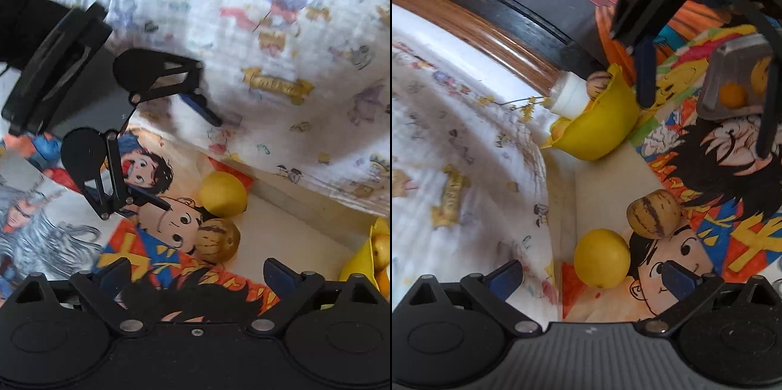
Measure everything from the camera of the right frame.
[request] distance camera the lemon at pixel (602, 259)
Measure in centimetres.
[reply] 19.3 cm or so.
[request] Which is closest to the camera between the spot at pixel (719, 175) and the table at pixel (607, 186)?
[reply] It looks like the spot at pixel (719, 175) is nearer.
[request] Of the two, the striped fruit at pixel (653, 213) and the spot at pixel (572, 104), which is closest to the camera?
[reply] The striped fruit at pixel (653, 213) is closest.
